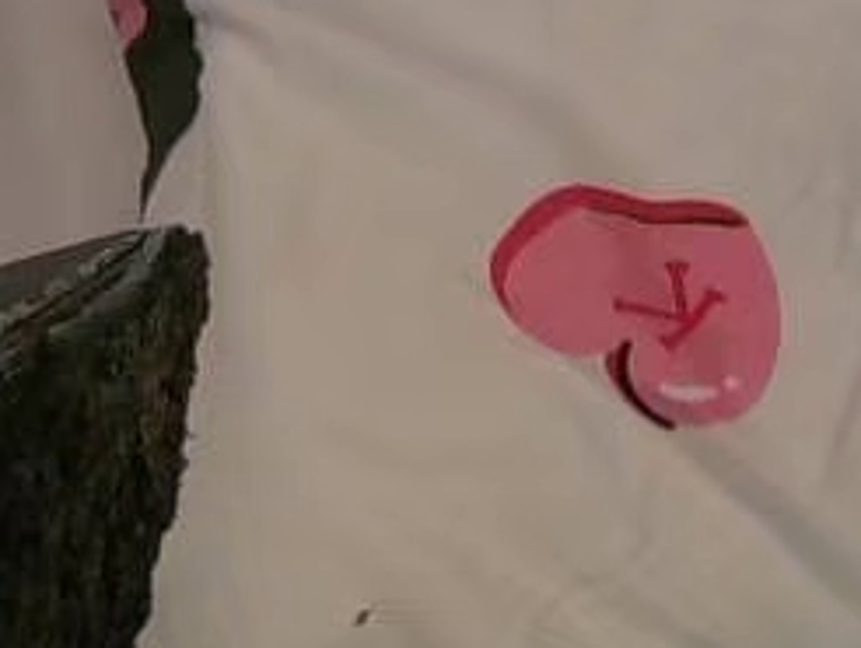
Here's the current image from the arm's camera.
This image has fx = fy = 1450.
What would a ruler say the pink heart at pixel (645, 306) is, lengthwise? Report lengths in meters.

~0.072 m.

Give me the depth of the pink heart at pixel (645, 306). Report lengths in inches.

~13.7 in.

